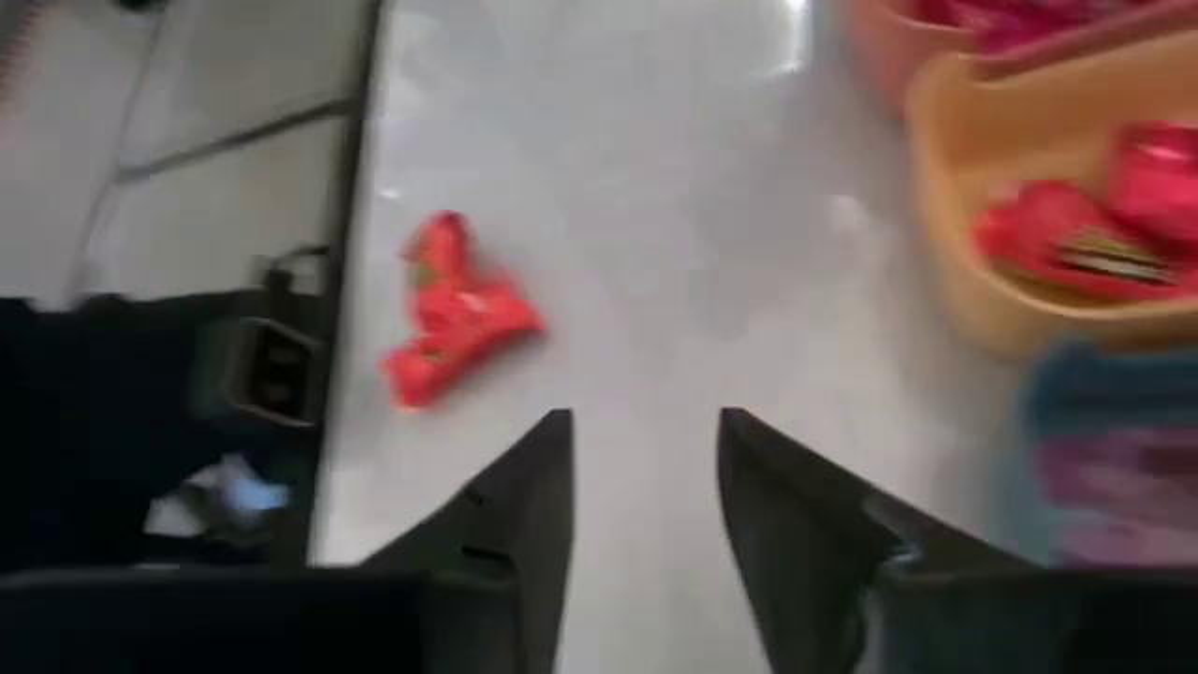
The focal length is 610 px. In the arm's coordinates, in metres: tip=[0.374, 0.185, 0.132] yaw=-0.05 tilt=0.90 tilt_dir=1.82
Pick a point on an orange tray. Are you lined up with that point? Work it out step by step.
Orange tray: at (1024, 128)
Going straight down, the gripper lands at: (755, 548)
Gap right in the picture ~ 0.120 m
Gap up in the picture ~ 0.142 m
Picture right, in the arm's axes = (cos(yaw), sin(yaw)) = (cos(-0.05), sin(-0.05)) = (0.999, -0.050)
Picture up, in the arm's axes = (-sin(yaw), cos(yaw)) = (0.050, 0.999)
Move = gap right * picture right + gap up * picture up = 0.120 * (0.999, -0.050) + 0.142 * (0.050, 0.999) = (0.127, 0.136) m
New position = tip + move = (0.374, 0.185) + (0.127, 0.136) = (0.501, 0.321) m
Length of the move = sqrt(0.127**2 + 0.136**2) = 0.186 m
Lined up (within 0.02 m)? 0.186 >= 0.02, so no
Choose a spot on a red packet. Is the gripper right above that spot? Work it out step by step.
Red packet: at (1154, 171)
Going straight down, the gripper lands at: (755, 548)
Gap right in the picture ~ 0.137 m
Gap up in the picture ~ 0.097 m
Picture right, in the arm's axes = (cos(yaw), sin(yaw)) = (cos(-0.05), sin(-0.05)) = (0.999, -0.050)
Picture up, in the arm's axes = (-sin(yaw), cos(yaw)) = (0.050, 0.999)
Move = gap right * picture right + gap up * picture up = 0.137 * (0.999, -0.050) + 0.097 * (0.050, 0.999) = (0.142, 0.090) m
New position = tip + move = (0.374, 0.185) + (0.142, 0.090) = (0.516, 0.275) m
Length of the move = sqrt(0.142**2 + 0.090**2) = 0.168 m
Lined up (within 0.02 m)? 0.168 >= 0.02, so no
